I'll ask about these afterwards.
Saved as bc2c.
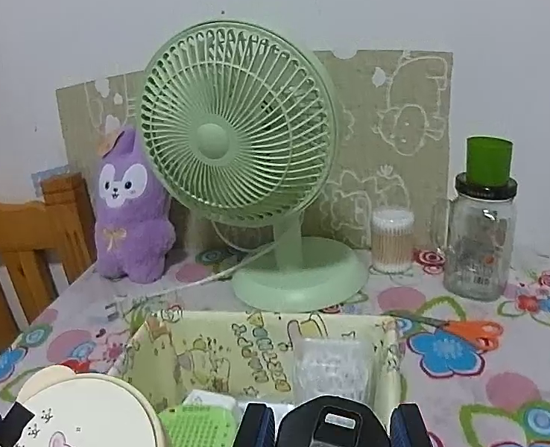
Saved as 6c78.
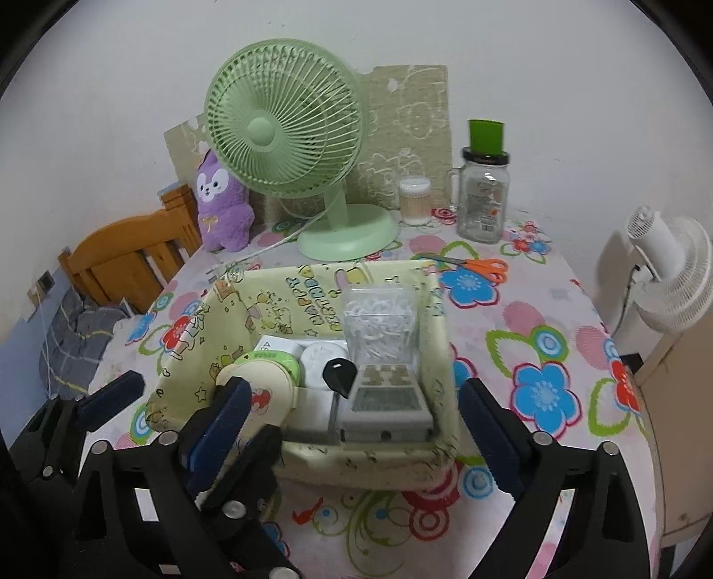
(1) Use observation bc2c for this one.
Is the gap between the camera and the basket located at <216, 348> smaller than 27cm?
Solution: Nope.
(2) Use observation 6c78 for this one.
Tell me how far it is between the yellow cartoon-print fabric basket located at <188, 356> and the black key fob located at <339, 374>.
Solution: About 12.5cm.
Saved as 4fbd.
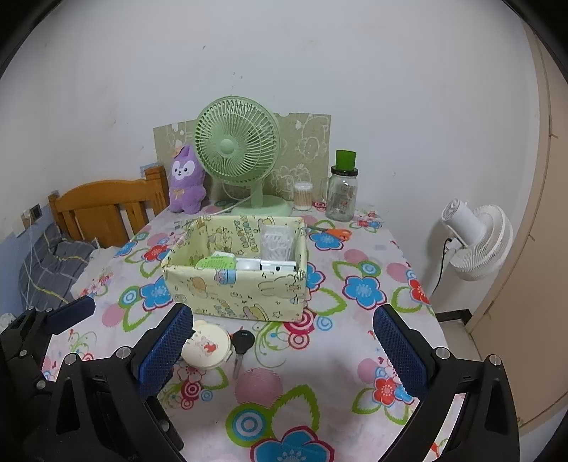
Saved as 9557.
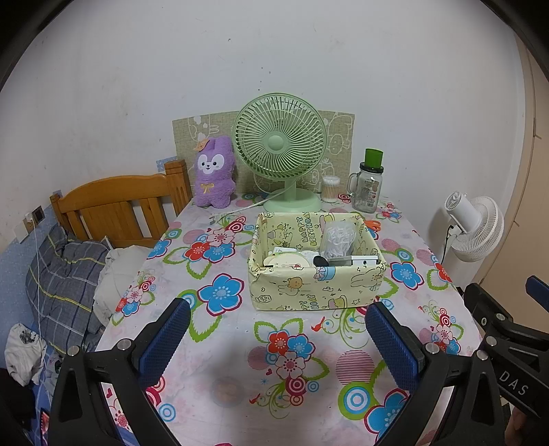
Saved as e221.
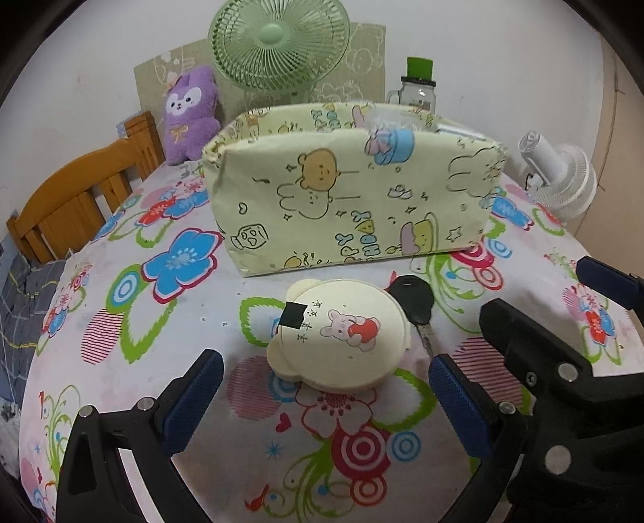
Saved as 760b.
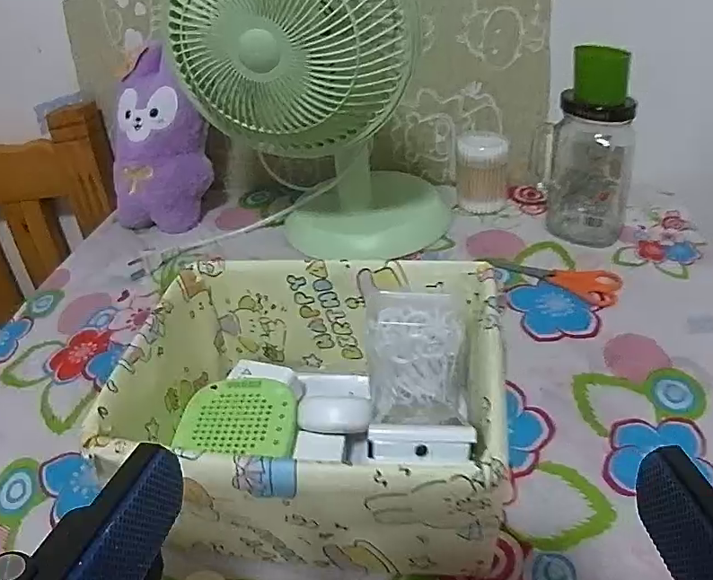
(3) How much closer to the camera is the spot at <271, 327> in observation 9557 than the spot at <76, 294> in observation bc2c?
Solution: 31.6cm.
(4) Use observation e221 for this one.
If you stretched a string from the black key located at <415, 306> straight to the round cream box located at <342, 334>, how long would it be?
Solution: About 5.3cm.
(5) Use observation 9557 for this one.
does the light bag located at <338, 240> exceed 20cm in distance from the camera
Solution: Yep.
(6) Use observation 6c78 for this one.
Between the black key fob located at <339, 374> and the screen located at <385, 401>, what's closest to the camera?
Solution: The screen.
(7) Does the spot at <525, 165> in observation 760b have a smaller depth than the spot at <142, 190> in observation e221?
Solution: Nope.
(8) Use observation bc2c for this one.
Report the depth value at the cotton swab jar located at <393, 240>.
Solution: About 56.8cm.
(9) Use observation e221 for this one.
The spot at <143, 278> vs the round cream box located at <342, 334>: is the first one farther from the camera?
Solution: Yep.
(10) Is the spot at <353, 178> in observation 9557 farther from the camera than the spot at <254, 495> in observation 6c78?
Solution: Yep.
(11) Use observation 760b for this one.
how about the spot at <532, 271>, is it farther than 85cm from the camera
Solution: Nope.
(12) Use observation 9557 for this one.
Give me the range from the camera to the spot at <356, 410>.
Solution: About 18.9cm.
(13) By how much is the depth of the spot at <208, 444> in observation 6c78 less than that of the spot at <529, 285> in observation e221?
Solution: 8.9cm.
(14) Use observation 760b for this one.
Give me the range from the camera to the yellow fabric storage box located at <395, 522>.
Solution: About 22.3cm.
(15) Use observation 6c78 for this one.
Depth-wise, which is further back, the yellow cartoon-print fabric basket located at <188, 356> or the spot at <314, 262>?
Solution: The spot at <314, 262>.
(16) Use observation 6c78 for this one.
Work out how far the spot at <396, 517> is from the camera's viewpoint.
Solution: About 15.5cm.
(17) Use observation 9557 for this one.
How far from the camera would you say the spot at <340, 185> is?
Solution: About 69.0cm.
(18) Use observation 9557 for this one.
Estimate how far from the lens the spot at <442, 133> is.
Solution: About 53.7cm.
